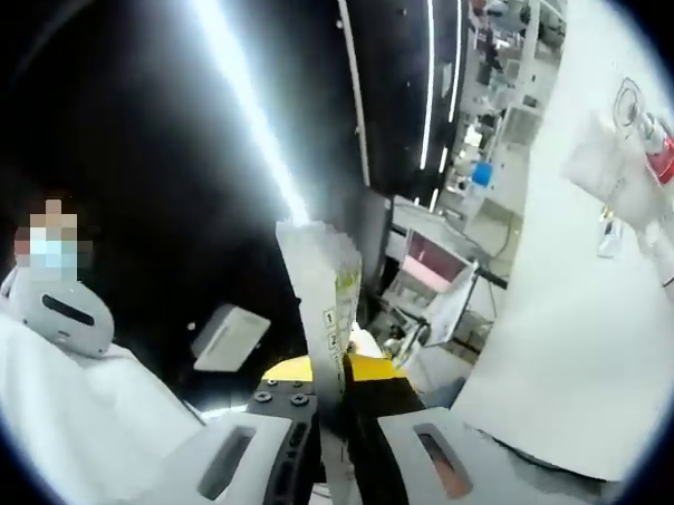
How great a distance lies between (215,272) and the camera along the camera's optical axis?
2.395 metres

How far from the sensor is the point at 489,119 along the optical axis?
10.316 ft

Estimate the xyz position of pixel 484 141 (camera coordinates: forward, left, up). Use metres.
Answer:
(3.431, -2.770, 2.082)

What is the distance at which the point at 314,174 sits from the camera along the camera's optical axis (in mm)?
2929

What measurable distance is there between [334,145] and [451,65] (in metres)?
3.009

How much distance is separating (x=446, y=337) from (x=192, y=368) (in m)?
3.260

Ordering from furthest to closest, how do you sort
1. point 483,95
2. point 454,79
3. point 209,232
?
point 454,79
point 483,95
point 209,232

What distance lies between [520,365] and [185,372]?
3505 mm

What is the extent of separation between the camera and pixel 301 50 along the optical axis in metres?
1.768

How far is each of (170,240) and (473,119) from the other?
5072 mm

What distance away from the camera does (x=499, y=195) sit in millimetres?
2336

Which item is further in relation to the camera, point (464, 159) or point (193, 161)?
point (464, 159)

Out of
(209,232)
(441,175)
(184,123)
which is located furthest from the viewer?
(441,175)

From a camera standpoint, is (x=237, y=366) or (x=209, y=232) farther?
(x=237, y=366)

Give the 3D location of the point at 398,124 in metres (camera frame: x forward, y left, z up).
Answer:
(3.723, -1.123, 2.315)

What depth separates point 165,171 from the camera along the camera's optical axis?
1.497 metres

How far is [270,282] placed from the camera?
3.154 meters

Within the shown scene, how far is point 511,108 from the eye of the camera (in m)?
1.199

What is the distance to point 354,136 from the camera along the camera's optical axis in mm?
3140

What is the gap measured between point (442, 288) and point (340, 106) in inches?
106.37

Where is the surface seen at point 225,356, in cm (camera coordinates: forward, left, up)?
(266.1, 145.9, -137.1)

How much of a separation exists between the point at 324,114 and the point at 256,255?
192.5 centimetres

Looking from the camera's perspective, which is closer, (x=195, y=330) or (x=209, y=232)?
(x=209, y=232)
